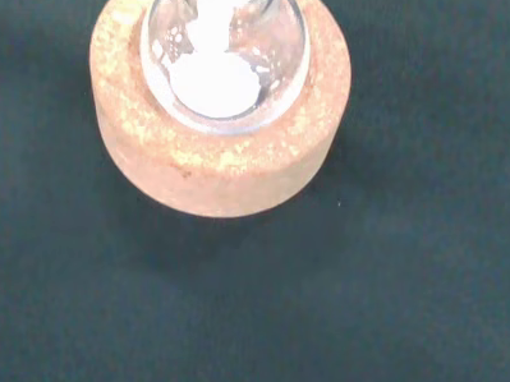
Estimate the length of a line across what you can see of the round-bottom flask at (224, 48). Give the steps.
Real size ≈ 4.9 cm
Endpoints: (141, 48), (308, 48)
Apparent size = 308 − 141 = 167 px
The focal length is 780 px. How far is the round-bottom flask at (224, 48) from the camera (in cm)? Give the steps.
Distance = focal length × real size ÷ apparent size = 780 × 4.9 ÷ 167 = 22.9 cm
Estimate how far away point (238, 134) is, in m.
0.228
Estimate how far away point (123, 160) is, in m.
0.240
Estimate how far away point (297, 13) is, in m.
0.226
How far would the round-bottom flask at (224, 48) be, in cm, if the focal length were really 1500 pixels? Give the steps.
Distance = focal length × real size ÷ apparent size = 1500 × 4.9 ÷ 167 = 44.0 cm
